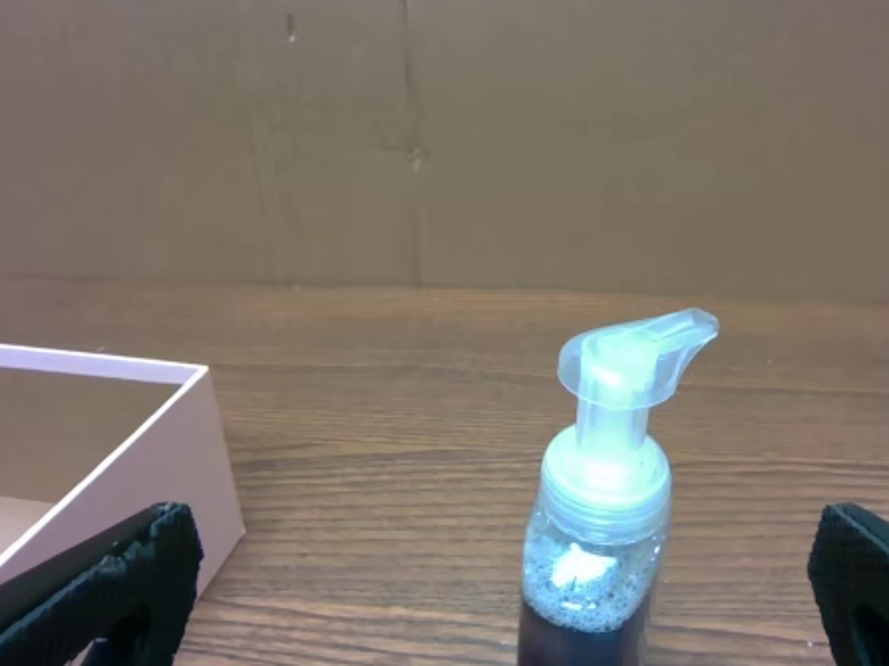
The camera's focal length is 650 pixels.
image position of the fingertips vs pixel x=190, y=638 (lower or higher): Higher.
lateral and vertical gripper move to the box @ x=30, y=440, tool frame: 25.2 cm to the left, then 13.8 cm down.
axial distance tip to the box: 21.0 cm.
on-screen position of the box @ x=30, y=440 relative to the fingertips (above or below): Above.
